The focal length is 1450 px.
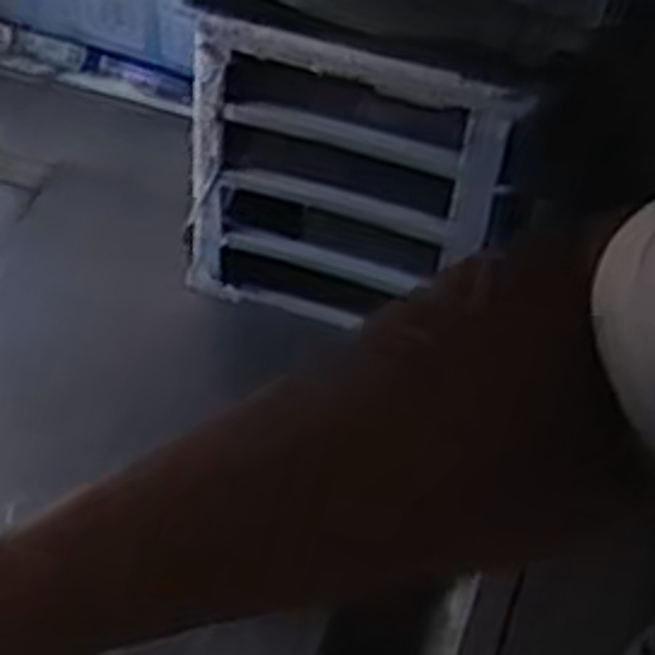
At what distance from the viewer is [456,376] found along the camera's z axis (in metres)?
0.447

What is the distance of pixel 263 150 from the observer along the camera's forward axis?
0.923m

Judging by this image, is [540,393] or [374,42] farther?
[374,42]

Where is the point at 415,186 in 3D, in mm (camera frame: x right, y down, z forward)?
(55, -88, 906)

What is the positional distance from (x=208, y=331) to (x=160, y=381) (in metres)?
0.050

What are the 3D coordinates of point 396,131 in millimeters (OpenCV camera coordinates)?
(42, -119, 877)

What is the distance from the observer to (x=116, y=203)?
111.9 cm

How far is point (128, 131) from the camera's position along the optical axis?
1.150m

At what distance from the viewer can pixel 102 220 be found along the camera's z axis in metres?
1.095

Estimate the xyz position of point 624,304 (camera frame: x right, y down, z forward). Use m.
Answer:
(0.084, -0.007, 0.422)

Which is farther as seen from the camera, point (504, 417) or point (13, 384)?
point (13, 384)

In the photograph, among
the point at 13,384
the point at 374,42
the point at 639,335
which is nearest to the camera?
the point at 639,335

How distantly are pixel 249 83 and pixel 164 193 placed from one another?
0.271 metres

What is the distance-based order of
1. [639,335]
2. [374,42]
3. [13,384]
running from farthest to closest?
[13,384], [374,42], [639,335]

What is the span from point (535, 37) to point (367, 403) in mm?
452

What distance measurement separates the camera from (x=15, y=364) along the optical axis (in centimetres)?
99.8

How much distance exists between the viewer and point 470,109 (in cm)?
84.2

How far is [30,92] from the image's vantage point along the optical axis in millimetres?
1158

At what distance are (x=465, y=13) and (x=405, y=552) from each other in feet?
1.558

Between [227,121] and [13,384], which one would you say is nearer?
[227,121]

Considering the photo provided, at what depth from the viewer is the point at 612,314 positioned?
0.427 metres

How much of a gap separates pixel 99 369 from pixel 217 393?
0.278ft

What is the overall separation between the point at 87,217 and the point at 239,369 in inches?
7.02
